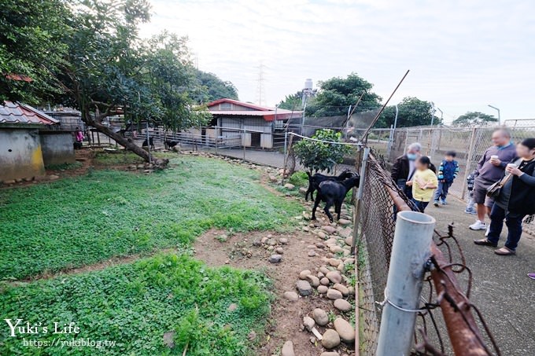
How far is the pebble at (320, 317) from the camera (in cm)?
256.5
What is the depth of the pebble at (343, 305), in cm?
273.4
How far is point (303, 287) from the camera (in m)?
2.979
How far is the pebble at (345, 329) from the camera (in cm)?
241.2
